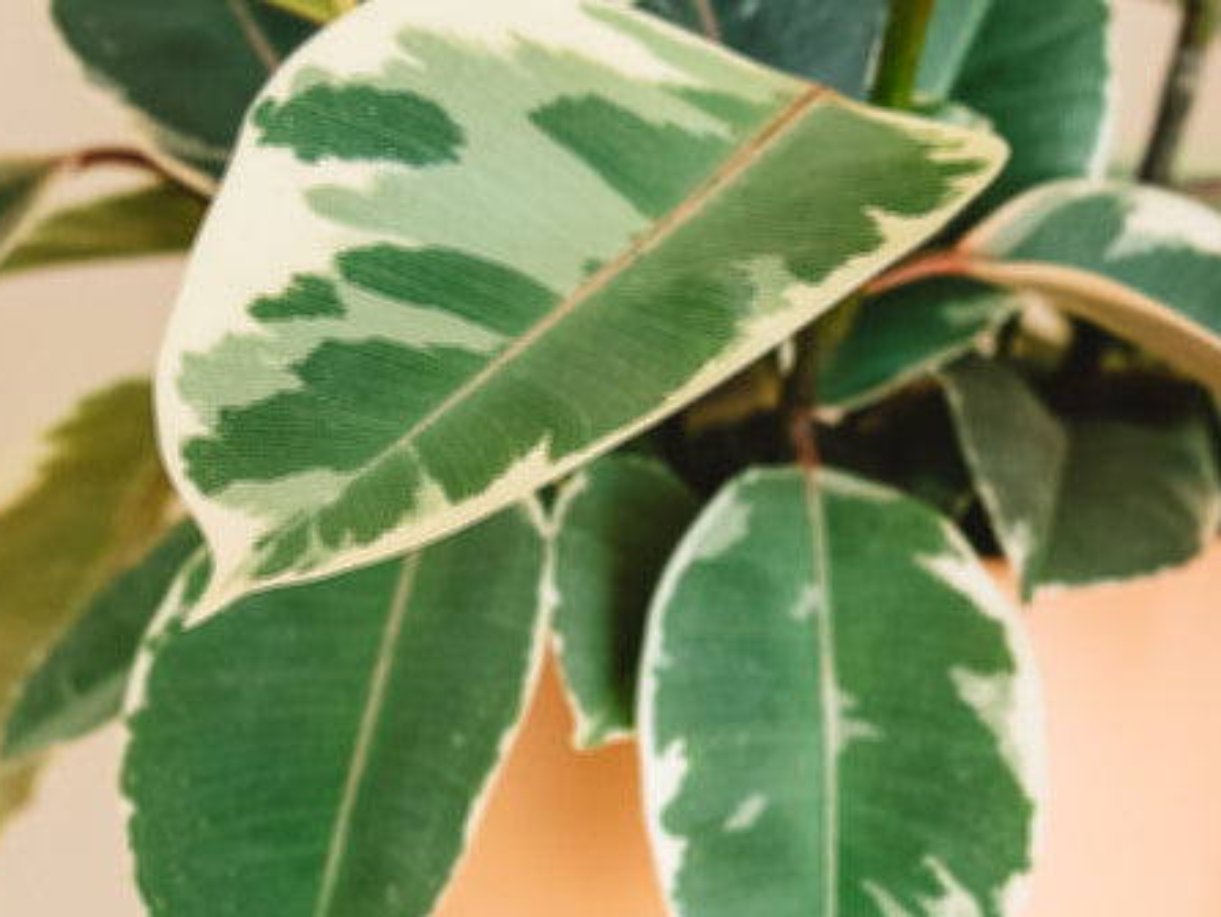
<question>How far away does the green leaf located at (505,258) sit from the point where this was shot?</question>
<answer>61.5 cm</answer>
